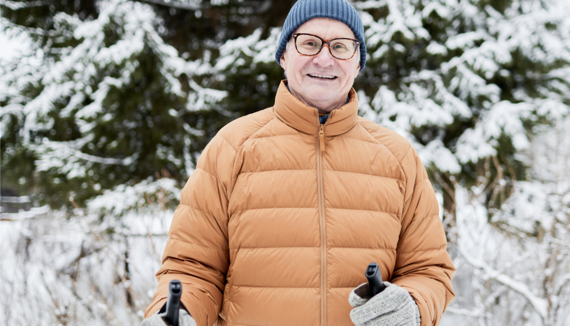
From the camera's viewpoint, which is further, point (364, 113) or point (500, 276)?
point (364, 113)

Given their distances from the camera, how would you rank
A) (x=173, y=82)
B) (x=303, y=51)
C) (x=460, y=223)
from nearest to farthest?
(x=303, y=51)
(x=460, y=223)
(x=173, y=82)

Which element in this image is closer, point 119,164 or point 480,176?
point 480,176

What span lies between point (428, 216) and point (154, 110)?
4115 millimetres

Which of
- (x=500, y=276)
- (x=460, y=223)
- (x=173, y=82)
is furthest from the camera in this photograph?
(x=173, y=82)

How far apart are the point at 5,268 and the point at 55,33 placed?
3596 mm

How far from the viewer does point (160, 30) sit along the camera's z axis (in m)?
5.72

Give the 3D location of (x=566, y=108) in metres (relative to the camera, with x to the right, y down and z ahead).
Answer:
(3.85, -0.75, 4.20)

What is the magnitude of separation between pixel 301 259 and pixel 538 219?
4078mm

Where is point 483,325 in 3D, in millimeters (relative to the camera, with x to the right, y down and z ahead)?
(1939, 1589, 2992)

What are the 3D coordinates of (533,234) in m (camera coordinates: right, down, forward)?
(3.31, 0.95, 4.07)

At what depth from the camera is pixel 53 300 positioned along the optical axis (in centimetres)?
273

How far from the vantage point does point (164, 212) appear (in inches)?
144

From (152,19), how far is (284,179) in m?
5.67

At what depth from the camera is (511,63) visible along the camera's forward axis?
4.50 metres

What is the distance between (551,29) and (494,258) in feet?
11.5

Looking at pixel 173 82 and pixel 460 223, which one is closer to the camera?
pixel 460 223

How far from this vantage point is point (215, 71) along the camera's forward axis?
16.4 ft

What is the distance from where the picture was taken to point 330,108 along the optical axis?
4.54 feet

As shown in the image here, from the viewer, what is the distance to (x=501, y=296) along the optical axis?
11.8 feet

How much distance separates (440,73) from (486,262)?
2.88m

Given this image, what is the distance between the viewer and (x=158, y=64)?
432 centimetres

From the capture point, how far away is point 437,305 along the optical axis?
1187mm
